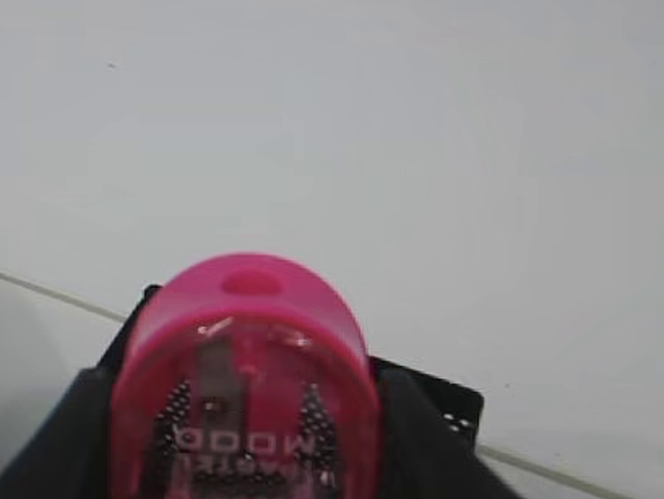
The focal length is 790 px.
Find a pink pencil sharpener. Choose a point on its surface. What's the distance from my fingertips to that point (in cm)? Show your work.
Where the fingertips would meet: at (237, 390), depth ≈ 12.1 cm
Pink pencil sharpener: at (245, 390), depth ≈ 10.2 cm
Ahead = object depth - fingertip depth = 10.2 - 12.1 = -1.9 cm
Right of the fingertips ≈ 0.1 cm
Down from the fingertips ≈ -0.4 cm
Distance = sqrt(ahead^2 + right^2 + down^2) = sqrt((-1.9)^2 + 0.1^2 + (-0.4)^2) = 1.9 cm
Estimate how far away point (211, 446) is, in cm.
10.2
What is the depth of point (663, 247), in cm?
34.7
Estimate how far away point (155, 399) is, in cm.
10.2
